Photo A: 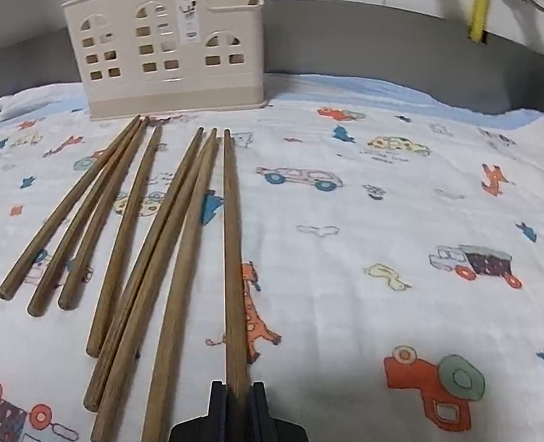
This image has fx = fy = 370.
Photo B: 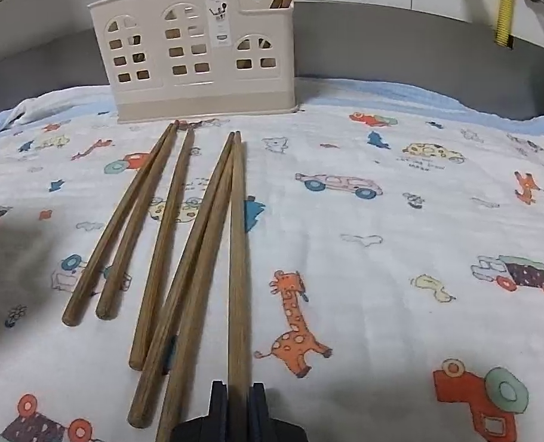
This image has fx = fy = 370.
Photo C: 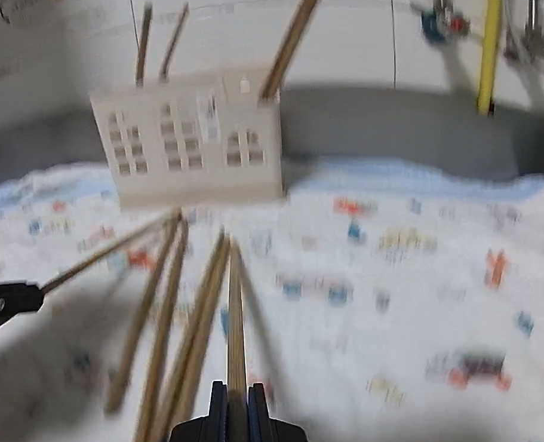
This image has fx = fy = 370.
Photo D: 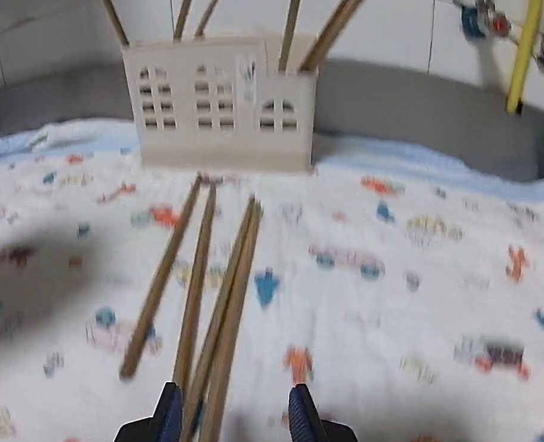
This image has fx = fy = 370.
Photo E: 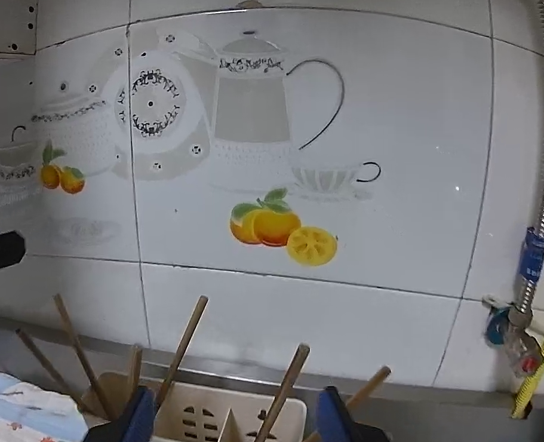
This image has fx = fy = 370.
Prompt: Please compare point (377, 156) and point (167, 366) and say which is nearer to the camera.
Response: Point (377, 156).

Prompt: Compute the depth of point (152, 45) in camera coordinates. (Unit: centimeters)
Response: 30.6 cm.

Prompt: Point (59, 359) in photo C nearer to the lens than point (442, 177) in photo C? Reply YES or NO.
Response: YES.

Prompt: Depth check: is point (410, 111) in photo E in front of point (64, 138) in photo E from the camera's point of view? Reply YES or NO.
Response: YES.

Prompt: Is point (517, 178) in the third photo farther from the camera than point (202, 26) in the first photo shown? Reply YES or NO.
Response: YES.

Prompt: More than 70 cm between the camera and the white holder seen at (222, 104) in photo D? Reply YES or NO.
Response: NO.

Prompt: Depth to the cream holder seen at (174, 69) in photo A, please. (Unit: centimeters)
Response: 32.8 cm.

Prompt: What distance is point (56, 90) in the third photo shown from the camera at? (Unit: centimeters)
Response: 47.6 cm.

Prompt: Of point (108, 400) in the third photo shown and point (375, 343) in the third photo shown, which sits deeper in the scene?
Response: Point (375, 343) in the third photo shown.

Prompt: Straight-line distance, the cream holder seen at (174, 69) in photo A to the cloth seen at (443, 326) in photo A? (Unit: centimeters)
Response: 31.3 cm.

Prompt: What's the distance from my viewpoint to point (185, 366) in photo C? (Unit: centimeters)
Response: 19.5 cm.

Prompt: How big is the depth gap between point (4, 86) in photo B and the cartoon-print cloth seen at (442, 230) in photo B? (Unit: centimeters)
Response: 24.8 cm.

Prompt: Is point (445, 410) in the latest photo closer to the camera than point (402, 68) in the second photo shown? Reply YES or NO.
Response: YES.

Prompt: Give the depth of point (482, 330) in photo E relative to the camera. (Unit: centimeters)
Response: 32.3 cm.

